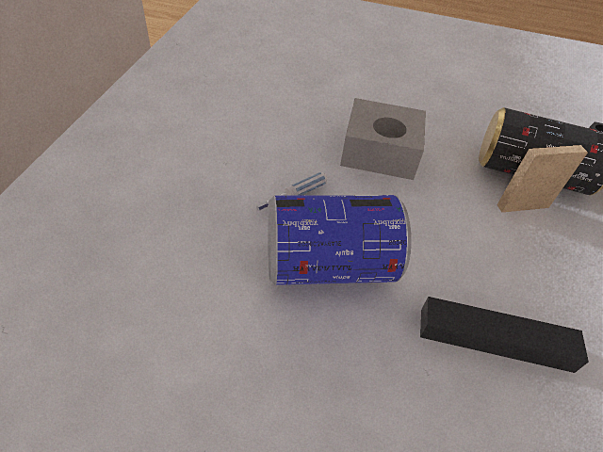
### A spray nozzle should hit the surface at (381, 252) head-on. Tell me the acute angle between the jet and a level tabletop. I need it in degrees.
About 33°.

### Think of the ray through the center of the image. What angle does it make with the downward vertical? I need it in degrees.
About 41°.

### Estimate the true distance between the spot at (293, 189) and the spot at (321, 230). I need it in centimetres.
About 11.7 cm.

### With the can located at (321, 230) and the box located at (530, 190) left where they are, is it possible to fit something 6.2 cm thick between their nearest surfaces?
Yes.

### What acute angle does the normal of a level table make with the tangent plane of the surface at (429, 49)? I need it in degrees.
About 90°.

